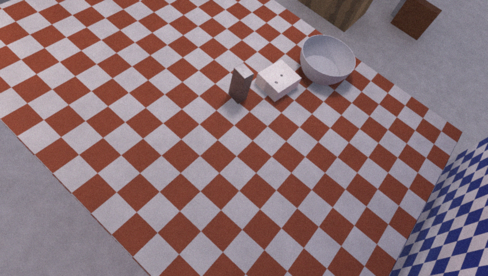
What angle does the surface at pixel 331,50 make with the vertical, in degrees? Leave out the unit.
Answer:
22
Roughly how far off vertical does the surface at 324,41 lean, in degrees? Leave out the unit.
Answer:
11
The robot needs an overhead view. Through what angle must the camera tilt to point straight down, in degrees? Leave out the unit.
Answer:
32
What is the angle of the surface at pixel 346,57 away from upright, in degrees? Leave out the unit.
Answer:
14
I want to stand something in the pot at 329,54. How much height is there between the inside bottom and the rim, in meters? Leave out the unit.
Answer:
0.058
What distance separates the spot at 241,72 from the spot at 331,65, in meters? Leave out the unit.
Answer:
0.329
